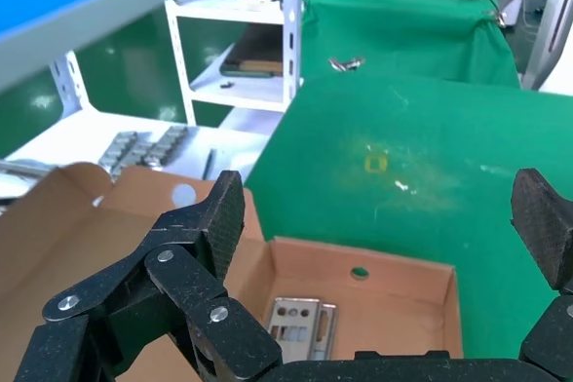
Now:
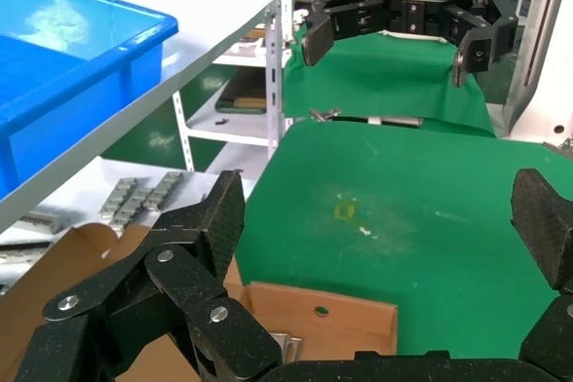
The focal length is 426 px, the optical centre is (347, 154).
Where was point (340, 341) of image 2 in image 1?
[383, 310]
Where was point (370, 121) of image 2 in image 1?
hidden
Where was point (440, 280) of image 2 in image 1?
[495, 240]
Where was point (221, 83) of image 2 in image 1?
[225, 47]
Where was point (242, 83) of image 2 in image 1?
[247, 46]
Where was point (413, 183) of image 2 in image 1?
[452, 136]
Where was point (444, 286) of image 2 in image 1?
[500, 247]
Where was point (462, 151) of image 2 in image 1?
[503, 103]
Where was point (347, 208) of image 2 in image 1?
[379, 160]
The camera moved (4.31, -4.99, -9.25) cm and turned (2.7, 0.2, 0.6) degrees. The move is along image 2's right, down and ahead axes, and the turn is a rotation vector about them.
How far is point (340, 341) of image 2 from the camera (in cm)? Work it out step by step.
Match in image 1: (383, 310)
Lens distortion: small
With the camera's turn undone = (383, 310) rotated by (-2.7, -0.2, -0.6) degrees = (384, 333)
Disparity in x = 384 - 340 = 44 px
Pixels from centre = 384 - 347 = 37 px
Depth = (focal length * move right - pixels from centre * move ahead) / disparity = (426 * 4.31 - 37 * (-9.25)) / 44 = (1836.06 - (-342.25)) / 44 = 2178.31 / 44 = 49.5 cm
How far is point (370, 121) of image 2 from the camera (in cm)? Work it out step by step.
Match in image 1: hidden, so can't triangulate
Depth: about 148.3 cm
